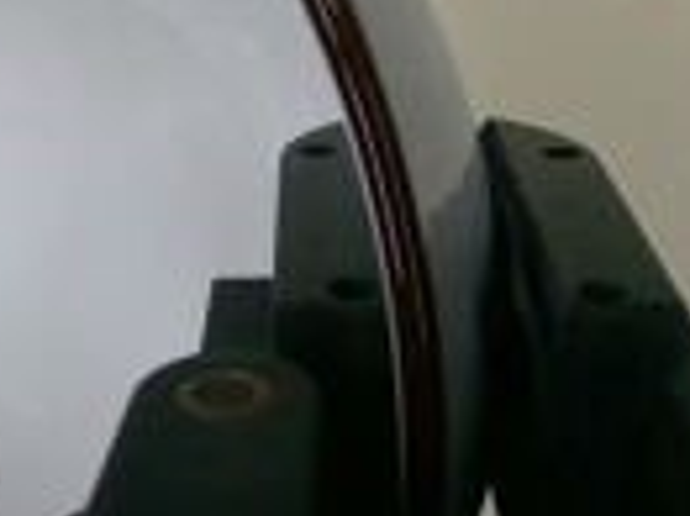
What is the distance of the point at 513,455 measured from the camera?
90mm

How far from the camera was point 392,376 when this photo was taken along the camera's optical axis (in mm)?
84

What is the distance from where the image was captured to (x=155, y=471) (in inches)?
2.71

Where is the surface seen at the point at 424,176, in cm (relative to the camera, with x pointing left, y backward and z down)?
(-0.6, -8.8, -0.6)

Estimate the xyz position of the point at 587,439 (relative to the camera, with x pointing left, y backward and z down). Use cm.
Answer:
(-1.7, -8.1, 1.3)

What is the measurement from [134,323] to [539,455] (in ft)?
0.304

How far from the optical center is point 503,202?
10.5 centimetres

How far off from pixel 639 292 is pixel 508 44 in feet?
0.656

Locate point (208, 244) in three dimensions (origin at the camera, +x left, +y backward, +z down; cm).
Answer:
(1.8, -15.5, -0.2)

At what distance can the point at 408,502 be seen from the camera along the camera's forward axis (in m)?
0.084

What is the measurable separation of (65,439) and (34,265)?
2.7cm

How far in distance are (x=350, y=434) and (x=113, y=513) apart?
0.023 metres

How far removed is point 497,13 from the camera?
27.5 cm

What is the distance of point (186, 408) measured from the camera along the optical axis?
0.075m

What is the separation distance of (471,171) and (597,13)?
0.184 meters

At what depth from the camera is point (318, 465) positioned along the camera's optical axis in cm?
7.0

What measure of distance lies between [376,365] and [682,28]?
0.207 meters

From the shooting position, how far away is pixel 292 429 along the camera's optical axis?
0.238 ft
